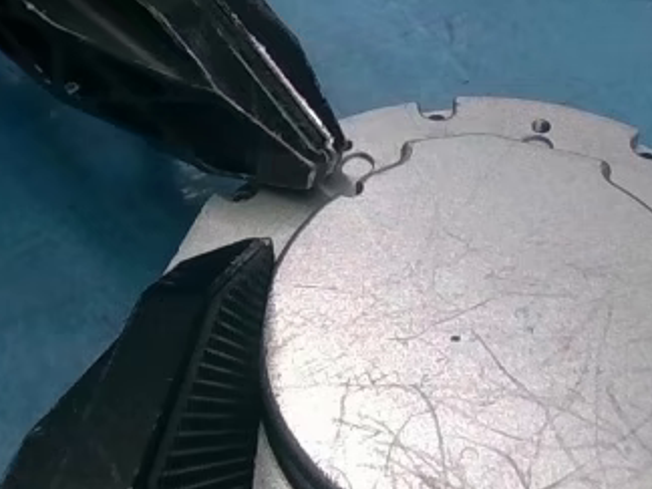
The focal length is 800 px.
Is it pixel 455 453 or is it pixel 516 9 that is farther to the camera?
pixel 516 9

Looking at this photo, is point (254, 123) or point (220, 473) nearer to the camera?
point (220, 473)

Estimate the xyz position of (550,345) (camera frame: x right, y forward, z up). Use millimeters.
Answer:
(26, 90, -12)

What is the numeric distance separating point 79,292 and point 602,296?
0.292 feet

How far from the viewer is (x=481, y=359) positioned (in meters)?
0.090

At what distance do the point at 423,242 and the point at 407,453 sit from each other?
28mm

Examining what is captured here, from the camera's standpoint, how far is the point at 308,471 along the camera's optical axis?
85 millimetres

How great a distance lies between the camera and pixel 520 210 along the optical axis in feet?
0.336

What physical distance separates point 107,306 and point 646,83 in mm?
121

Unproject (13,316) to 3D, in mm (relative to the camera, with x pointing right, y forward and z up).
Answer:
(-52, 140, -12)

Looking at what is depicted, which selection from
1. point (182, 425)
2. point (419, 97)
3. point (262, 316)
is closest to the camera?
point (182, 425)

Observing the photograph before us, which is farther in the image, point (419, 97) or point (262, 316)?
point (419, 97)

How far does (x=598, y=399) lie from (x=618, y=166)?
40mm

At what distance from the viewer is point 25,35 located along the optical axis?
0.366ft

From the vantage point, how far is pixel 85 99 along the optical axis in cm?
11.5

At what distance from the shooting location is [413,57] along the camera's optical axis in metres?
0.176

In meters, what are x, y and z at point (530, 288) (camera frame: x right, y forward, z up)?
(0.025, 0.095, -0.005)

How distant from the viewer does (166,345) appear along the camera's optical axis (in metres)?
0.078

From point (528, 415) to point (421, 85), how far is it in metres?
0.100

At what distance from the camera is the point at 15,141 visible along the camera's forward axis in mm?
160

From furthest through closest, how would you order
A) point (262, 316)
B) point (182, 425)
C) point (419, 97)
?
point (419, 97), point (262, 316), point (182, 425)

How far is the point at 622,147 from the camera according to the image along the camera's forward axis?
0.114m
